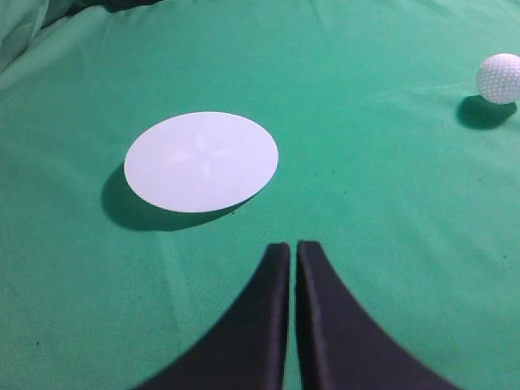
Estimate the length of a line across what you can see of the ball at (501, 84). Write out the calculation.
Actual size ~ 4.0 cm
Opposite edges: (499, 104), (507, 53)
Size in pixels = sqrt((507 - 499)**2 + (104 - 53)**2) = 52 px
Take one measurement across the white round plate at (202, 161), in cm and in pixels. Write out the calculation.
Actual size ~ 12.1 cm
Opposite edges: (124, 161), (278, 161)
Size in pixels = 278 - 124 = 154 px
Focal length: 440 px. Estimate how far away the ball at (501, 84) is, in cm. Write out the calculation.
Depth = focal length * actual size / size in pixels = 440 * 4.0 / 52 = 33.8 cm
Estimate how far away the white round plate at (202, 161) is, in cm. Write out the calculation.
Depth = focal length * actual size / size in pixels = 440 * 12.1 / 154 = 34.6 cm
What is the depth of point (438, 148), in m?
0.335
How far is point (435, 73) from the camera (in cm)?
41.5
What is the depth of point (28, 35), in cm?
56.4
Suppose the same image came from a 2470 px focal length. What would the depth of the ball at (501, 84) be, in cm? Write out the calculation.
Depth = focal length * actual size / size in pixels = 2470 * 4.0 / 52 = 190.0 cm
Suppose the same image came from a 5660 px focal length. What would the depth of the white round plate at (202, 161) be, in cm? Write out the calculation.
Depth = focal length * actual size / size in pixels = 5660 * 12.1 / 154 = 444.7 cm
